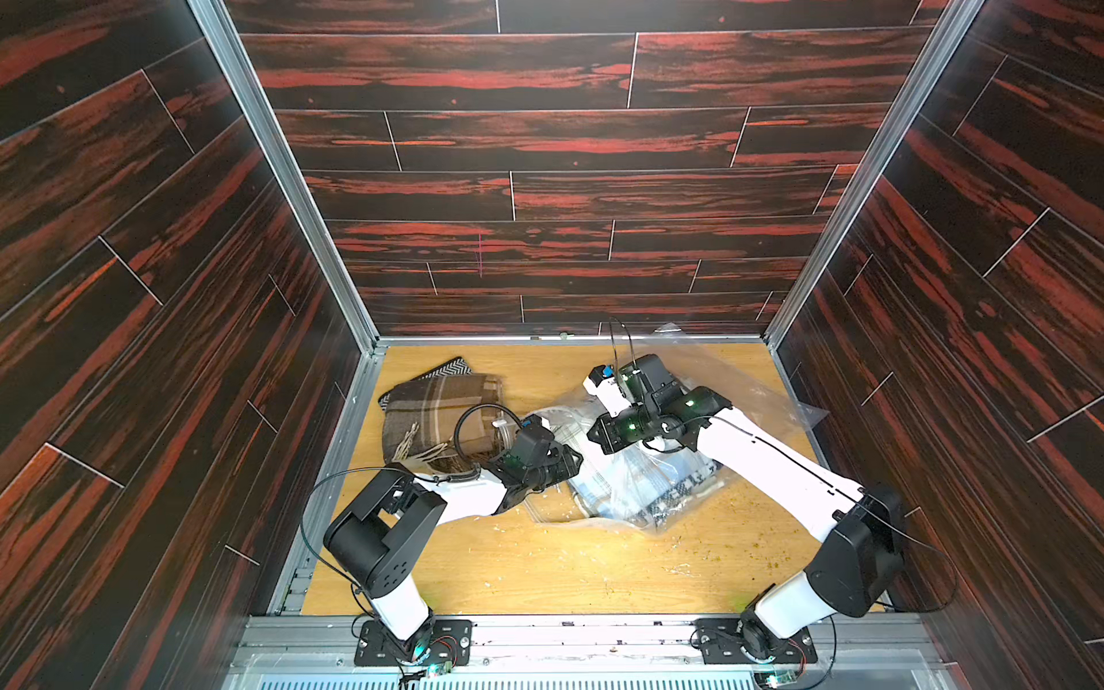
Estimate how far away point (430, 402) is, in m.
1.018
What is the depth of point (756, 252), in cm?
102.8
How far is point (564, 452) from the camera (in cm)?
82.8
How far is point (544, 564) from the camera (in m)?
0.847
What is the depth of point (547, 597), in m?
0.806
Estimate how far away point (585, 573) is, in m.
0.834
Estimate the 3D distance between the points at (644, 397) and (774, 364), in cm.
80.0
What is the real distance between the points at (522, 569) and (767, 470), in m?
0.537
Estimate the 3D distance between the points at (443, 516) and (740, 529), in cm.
68.1
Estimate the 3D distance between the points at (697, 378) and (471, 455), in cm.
61.4
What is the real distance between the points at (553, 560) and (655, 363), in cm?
47.1
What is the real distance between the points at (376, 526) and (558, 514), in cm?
48.7
